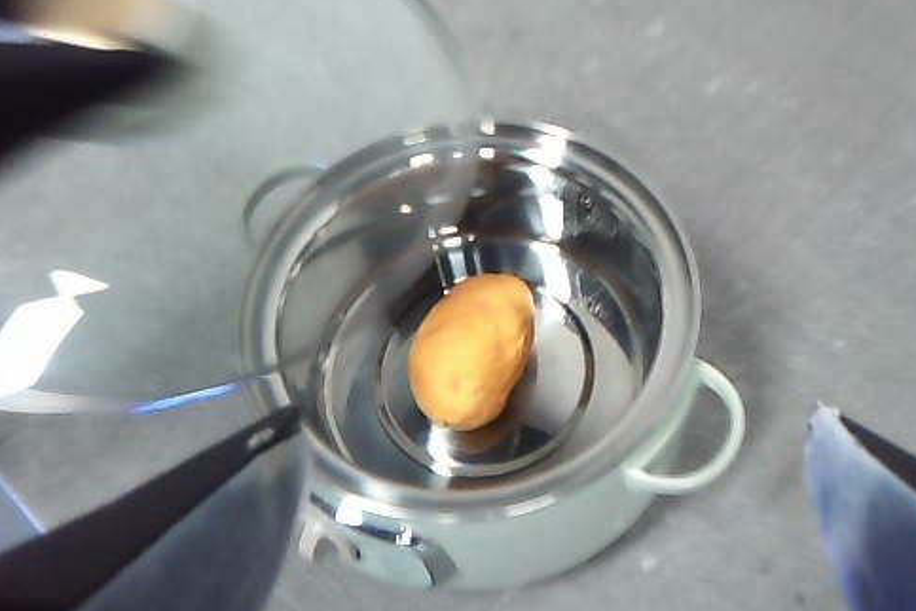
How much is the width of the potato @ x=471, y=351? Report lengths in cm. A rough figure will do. 6 cm
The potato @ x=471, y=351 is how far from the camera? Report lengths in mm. 460 mm
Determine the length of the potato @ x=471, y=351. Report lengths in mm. 93 mm
